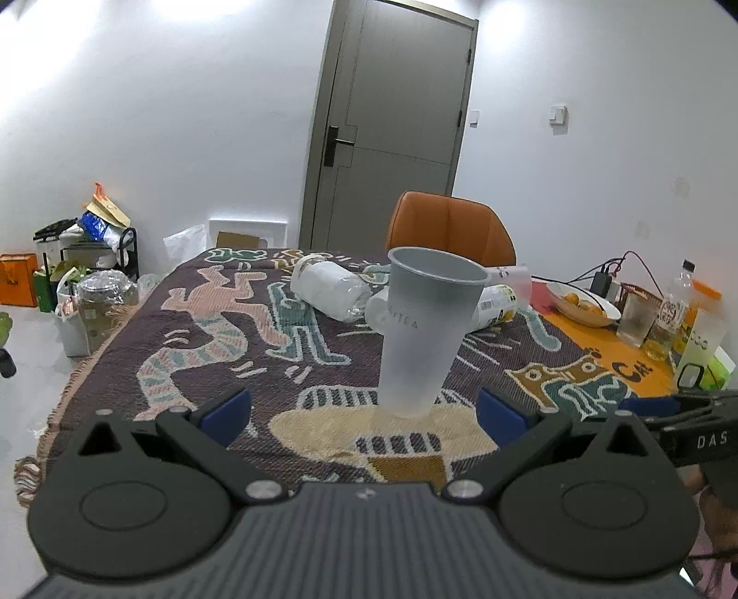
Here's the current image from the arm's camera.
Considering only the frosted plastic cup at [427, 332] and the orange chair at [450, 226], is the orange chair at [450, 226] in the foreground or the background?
the background
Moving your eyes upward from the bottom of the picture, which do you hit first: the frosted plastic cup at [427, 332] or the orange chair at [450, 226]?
the frosted plastic cup
